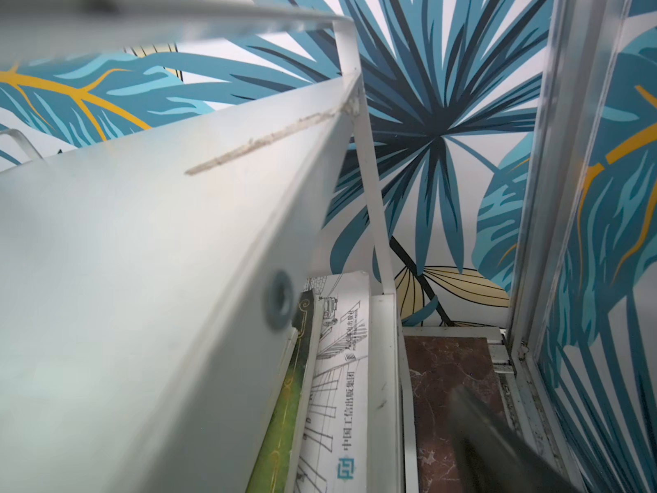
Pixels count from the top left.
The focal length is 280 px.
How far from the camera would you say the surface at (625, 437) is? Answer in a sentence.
The picture puts the surface at (625, 437) at a depth of 8.9 in.

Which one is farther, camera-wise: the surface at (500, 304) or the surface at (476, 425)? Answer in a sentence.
When the surface at (500, 304) and the surface at (476, 425) are compared by camera distance, the farther is the surface at (500, 304).

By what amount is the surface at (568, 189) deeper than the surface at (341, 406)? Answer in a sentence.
The depth gap between the surface at (341, 406) and the farther surface at (568, 189) is 3.4 in.

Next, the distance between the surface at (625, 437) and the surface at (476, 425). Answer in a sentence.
In the real scene, the surface at (625, 437) and the surface at (476, 425) are separated by 10.7 in, point to point.

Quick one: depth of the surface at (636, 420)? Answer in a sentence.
The z-distance from the camera to the surface at (636, 420) is 8.4 in.

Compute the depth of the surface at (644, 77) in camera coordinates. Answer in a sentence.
Looking through the camera, the surface at (644, 77) is about 7.0 in away.

